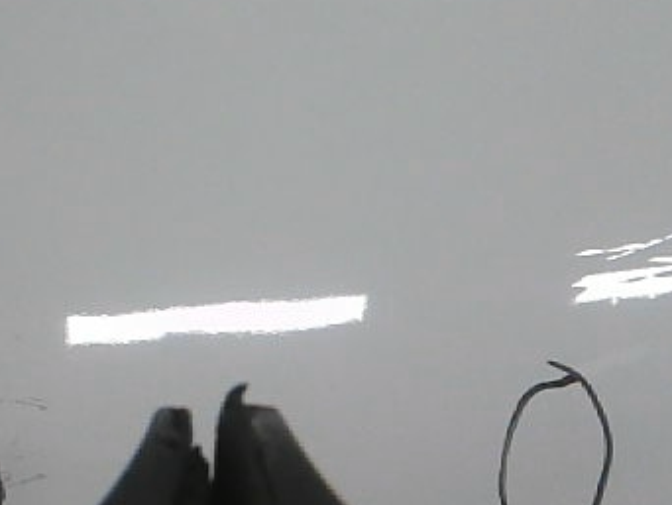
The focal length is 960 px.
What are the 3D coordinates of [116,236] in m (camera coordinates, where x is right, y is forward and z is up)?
(-0.084, 0.364, 0.006)

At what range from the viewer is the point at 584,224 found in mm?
431

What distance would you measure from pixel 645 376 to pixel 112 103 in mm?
252

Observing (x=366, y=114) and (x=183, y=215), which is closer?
(x=183, y=215)

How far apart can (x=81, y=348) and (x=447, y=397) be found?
0.15 metres

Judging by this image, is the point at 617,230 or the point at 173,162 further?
the point at 617,230

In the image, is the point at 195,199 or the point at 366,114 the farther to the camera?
the point at 366,114

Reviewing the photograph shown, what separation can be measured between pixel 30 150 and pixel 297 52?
116mm

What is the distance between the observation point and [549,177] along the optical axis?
42.8cm

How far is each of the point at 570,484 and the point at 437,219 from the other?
0.402 feet

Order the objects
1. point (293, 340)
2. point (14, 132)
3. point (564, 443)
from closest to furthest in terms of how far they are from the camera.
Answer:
point (14, 132)
point (293, 340)
point (564, 443)

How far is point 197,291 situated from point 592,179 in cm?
18.1

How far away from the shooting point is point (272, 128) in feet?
1.28

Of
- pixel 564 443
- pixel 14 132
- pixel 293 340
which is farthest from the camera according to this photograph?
pixel 564 443

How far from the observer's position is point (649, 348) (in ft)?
1.42

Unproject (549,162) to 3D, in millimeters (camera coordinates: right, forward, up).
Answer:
(90, 429, 39)

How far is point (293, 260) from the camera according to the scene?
15.20 inches

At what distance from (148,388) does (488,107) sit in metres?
0.19

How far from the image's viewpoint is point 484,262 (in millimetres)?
413

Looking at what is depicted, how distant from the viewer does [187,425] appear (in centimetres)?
11.3

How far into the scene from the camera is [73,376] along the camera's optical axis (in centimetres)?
35.2

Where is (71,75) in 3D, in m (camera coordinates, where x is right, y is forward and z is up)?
(-0.102, 0.364, 0.068)

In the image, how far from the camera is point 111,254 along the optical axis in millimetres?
363
